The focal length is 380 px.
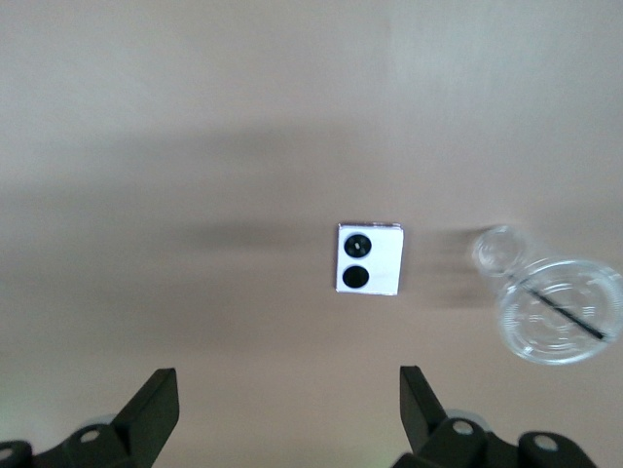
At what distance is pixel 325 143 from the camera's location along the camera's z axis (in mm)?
405

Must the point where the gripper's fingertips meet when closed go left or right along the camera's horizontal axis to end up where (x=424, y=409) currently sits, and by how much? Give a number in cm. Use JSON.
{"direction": "right", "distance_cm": 4.5}

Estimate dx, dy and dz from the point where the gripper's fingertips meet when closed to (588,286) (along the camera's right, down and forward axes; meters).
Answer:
(0.228, -0.020, 0.132)

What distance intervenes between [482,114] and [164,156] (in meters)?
0.345

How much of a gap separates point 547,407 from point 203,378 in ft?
1.539

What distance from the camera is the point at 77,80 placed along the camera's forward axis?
0.406 m

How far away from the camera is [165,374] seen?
0.144 meters

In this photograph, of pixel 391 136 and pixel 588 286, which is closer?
pixel 588 286

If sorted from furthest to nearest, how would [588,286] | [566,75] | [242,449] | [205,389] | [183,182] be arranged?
[242,449] → [205,389] → [183,182] → [566,75] → [588,286]

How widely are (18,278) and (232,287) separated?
11.66 inches

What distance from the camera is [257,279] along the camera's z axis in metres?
0.470

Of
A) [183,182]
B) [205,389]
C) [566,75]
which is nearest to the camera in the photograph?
[566,75]

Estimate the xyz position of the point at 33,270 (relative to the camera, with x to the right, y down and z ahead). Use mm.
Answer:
(-374, 47, 497)

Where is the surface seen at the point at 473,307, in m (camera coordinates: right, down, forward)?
(0.194, 0.087, 0.455)

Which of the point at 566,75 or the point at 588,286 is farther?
the point at 566,75

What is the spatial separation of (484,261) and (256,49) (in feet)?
1.113

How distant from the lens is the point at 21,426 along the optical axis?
1.976 ft

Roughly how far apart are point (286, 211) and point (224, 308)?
159mm

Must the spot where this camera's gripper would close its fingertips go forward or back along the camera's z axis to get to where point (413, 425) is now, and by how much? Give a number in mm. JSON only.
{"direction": "back", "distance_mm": 35}

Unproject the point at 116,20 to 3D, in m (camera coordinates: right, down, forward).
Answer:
(-0.202, -0.220, 0.382)

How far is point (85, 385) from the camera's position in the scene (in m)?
0.559

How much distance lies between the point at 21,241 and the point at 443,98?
539 mm

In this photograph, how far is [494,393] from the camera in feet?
1.626

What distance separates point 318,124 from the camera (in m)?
0.398

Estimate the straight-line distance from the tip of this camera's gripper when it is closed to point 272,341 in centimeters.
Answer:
34.8

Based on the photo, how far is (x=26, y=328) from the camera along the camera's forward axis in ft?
1.744

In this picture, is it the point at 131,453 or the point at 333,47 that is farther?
the point at 333,47
